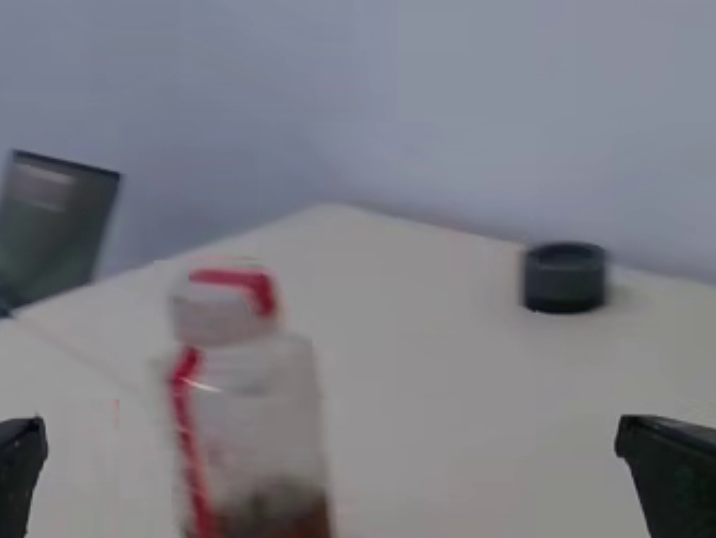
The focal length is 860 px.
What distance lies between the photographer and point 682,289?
647mm

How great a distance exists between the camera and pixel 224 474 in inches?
11.65

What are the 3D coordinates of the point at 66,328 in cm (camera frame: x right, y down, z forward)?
(-24.0, 4.9, 68.1)

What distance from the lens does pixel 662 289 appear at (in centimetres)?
65.0

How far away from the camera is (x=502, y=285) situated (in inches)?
26.72

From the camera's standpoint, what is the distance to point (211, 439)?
0.291m

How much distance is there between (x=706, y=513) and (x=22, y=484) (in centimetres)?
7.0

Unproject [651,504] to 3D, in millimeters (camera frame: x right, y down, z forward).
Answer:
(33, 27, 98)

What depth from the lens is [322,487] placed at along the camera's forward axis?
331mm

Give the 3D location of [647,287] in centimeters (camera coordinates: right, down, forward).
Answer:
(20.7, 1.6, 65.2)

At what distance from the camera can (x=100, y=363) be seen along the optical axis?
0.607 m

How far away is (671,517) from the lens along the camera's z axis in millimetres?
93

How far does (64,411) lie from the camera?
0.537 m
